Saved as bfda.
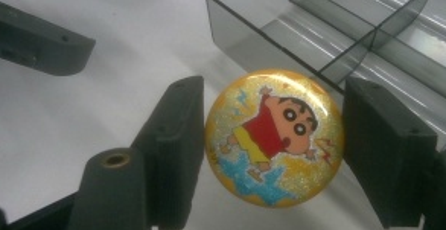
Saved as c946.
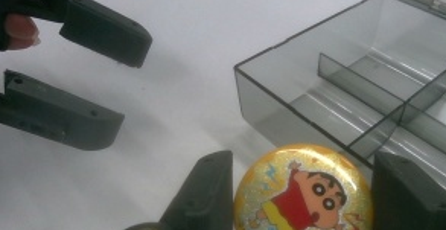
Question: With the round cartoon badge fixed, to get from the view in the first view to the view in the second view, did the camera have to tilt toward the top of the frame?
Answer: yes

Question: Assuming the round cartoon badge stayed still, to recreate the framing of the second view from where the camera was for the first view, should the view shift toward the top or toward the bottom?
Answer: toward the top

